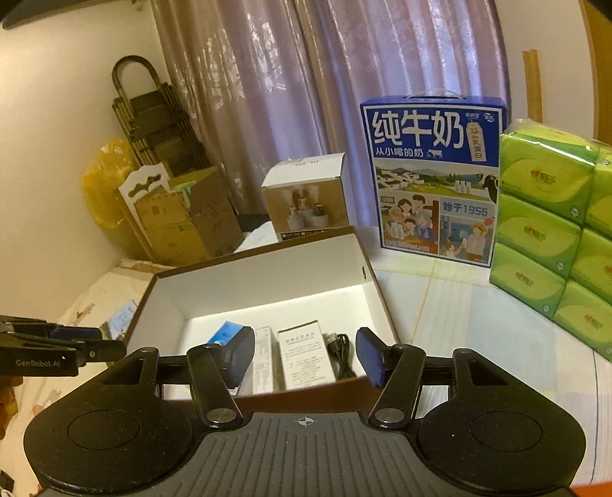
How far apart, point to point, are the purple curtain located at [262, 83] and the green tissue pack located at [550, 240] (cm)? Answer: 149.7 centimeters
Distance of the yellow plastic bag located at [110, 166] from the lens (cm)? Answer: 118.0 centimeters
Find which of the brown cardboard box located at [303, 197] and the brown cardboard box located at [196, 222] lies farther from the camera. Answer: The brown cardboard box located at [196, 222]
